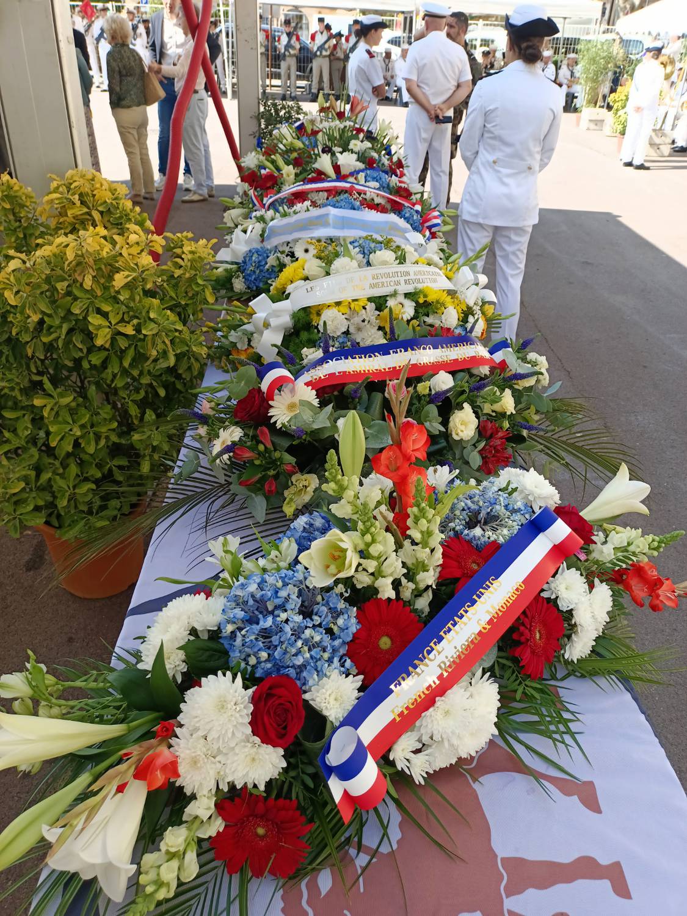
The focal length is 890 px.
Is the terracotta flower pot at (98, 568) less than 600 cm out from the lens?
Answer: yep
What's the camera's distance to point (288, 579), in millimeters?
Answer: 1966 mm
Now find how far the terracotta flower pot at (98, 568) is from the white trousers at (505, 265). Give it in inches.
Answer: 111.0 in
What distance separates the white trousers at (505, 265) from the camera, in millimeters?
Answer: 4874 mm
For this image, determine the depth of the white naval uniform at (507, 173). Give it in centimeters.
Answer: 458.5 cm
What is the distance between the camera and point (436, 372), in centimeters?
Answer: 257.3 cm
